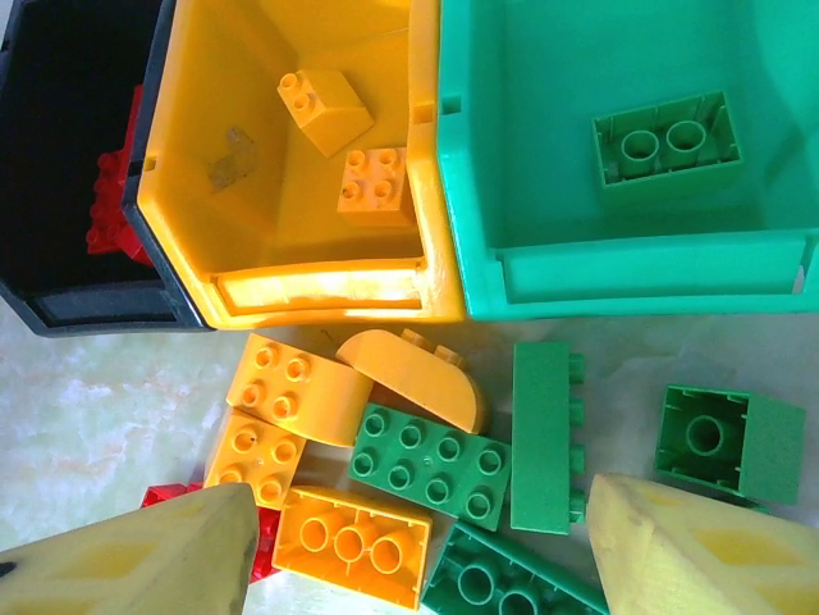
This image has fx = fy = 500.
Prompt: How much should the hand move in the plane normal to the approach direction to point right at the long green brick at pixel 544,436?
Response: right by 1.7 inches / down by 1.5 inches

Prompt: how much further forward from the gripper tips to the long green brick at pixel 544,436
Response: about 2.6 inches

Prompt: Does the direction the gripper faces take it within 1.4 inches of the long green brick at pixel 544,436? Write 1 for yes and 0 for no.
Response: 0

